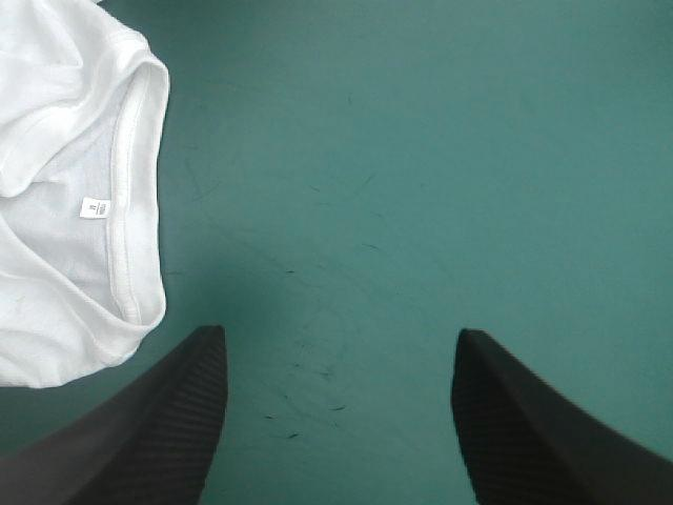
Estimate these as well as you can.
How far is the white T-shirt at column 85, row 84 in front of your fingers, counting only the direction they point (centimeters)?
20.7
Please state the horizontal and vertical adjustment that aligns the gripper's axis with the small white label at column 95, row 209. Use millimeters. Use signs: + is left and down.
(139, 23)
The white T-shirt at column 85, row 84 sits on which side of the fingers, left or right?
left
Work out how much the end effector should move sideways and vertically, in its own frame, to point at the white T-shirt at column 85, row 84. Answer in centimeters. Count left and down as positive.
(14.5, -4.4)
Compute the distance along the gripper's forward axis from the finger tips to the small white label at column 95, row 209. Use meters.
0.180
